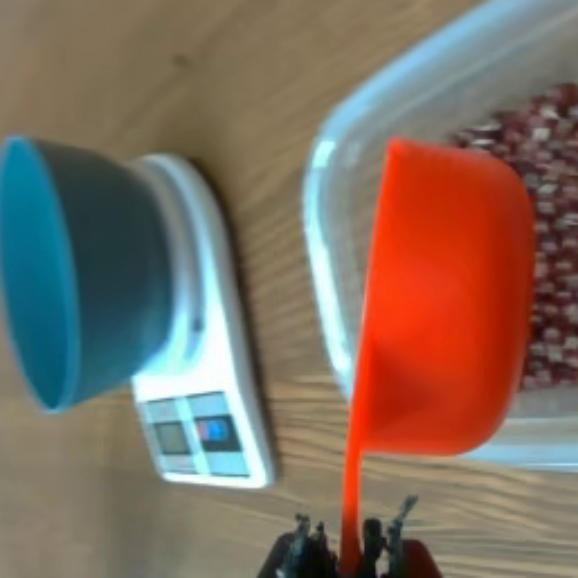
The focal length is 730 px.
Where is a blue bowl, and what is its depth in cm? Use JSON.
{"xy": [84, 268], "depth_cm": 37.5}
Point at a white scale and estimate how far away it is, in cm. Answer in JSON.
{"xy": [194, 383], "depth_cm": 46.4}
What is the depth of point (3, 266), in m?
0.50
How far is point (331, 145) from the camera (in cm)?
24.0
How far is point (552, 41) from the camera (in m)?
0.19
